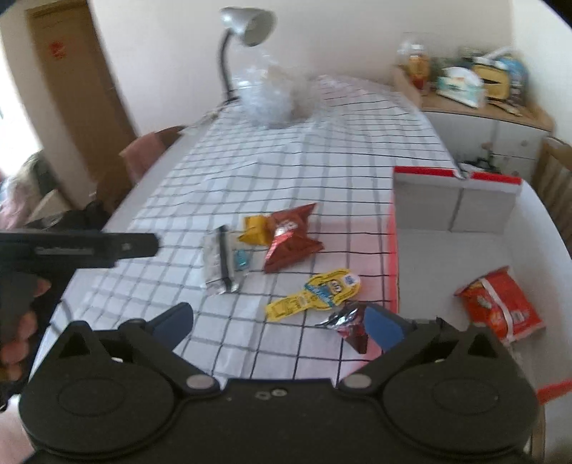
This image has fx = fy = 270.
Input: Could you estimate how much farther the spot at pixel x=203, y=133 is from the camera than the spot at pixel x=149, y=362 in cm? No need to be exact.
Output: 74
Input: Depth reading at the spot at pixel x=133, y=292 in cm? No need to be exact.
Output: 38
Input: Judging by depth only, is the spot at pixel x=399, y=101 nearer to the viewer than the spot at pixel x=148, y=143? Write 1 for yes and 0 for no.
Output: 1
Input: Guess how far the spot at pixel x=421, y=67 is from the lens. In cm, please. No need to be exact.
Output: 63
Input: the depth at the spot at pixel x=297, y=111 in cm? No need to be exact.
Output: 69
